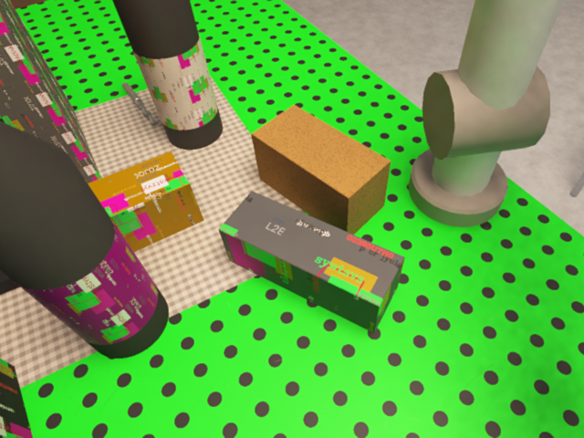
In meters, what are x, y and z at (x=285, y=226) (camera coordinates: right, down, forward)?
(-0.007, 0.009, 0.487)

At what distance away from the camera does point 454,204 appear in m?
0.530

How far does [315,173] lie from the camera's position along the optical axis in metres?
0.507

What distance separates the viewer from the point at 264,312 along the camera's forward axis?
50.0cm

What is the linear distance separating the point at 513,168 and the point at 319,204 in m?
1.396

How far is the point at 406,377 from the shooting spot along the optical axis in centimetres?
44.1

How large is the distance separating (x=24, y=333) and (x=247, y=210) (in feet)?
0.938

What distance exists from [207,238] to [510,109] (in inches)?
15.38

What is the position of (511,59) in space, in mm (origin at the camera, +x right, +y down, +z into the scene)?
(205, -149, 386)

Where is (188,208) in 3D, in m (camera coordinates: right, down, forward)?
(-0.131, -0.013, 0.559)

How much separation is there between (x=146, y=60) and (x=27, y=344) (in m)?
0.362

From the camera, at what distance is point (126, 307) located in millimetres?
422

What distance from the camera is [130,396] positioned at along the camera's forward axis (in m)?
0.456

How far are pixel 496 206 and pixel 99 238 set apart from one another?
0.451 m

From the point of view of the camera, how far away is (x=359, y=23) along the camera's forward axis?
7.803ft

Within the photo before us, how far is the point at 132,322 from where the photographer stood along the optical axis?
1.446ft

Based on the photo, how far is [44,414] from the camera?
0.453 m
